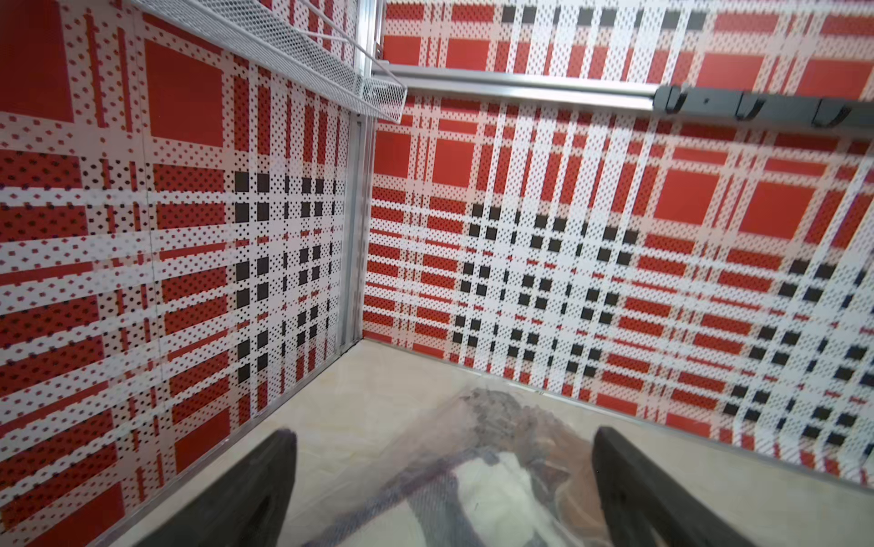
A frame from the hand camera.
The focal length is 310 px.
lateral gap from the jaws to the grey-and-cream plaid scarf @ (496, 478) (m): 0.049 to the right
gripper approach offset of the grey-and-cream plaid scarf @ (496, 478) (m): 0.098
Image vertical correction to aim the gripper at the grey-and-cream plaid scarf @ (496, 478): down
